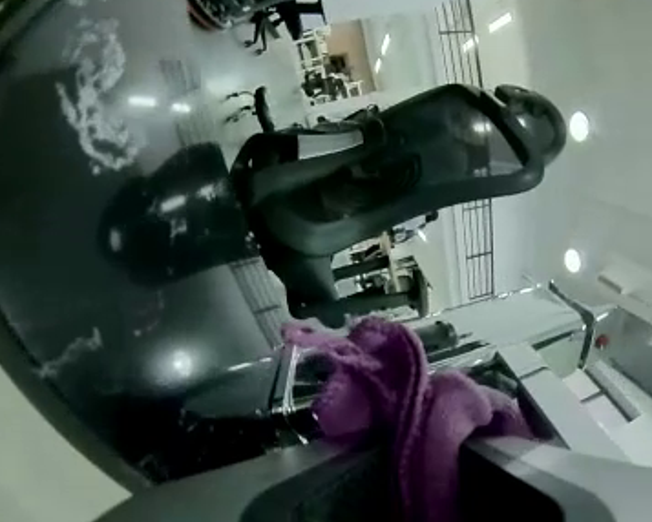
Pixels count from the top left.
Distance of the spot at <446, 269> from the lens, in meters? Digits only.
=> 5.86
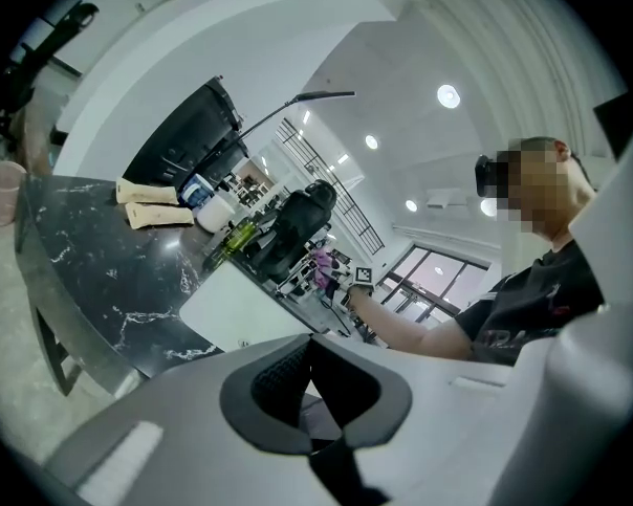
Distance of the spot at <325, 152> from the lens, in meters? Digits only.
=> 5.54
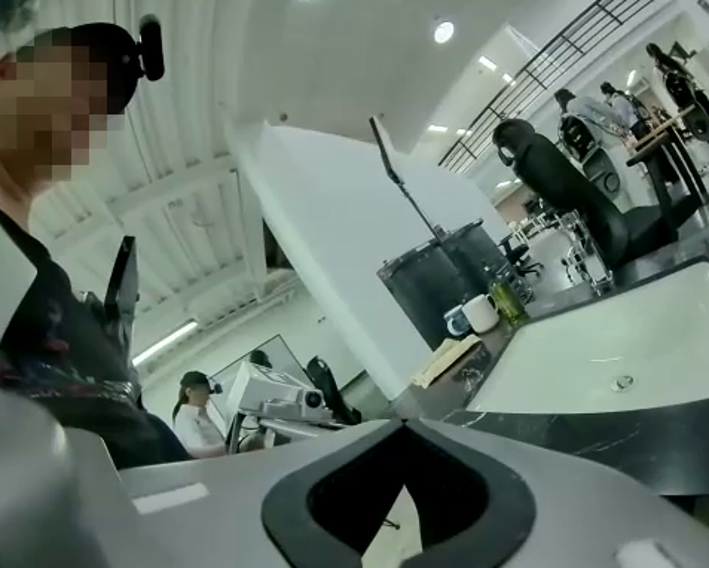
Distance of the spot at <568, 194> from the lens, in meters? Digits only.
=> 0.64
